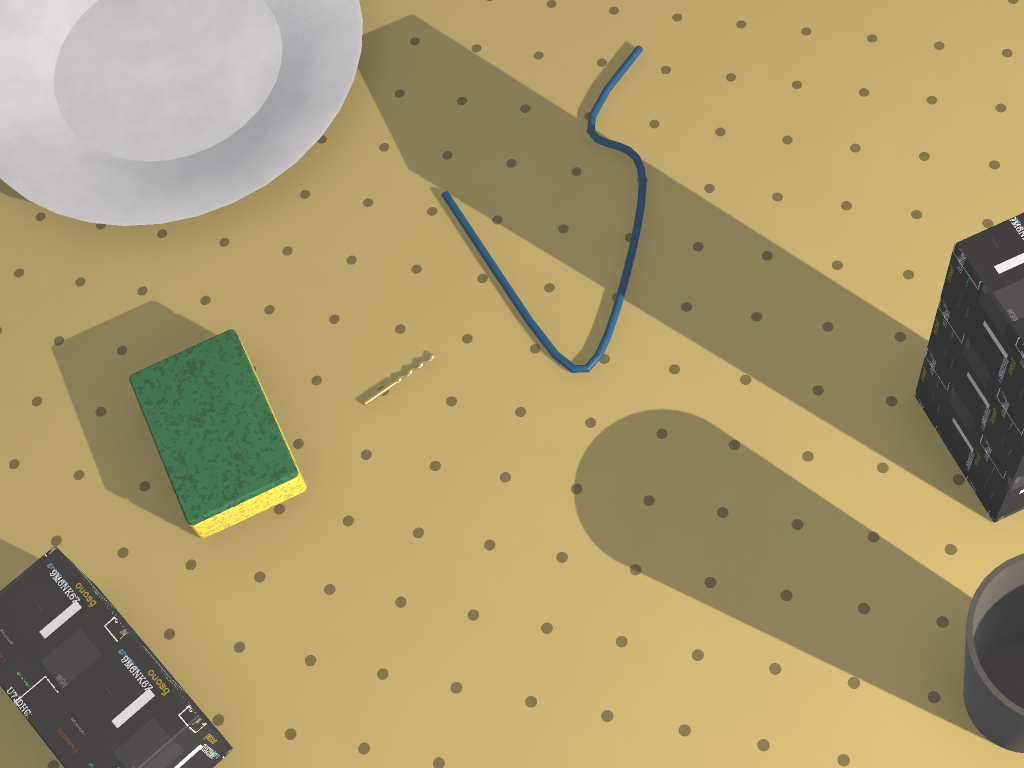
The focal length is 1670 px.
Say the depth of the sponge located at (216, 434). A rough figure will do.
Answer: 38 inches.
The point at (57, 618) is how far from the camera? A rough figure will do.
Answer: 34 inches.
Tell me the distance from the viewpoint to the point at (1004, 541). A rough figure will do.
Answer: 36 inches.
